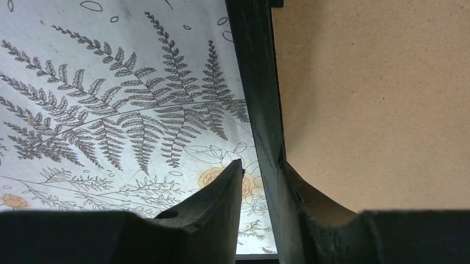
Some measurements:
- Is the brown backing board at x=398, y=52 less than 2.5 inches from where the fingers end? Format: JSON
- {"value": false}
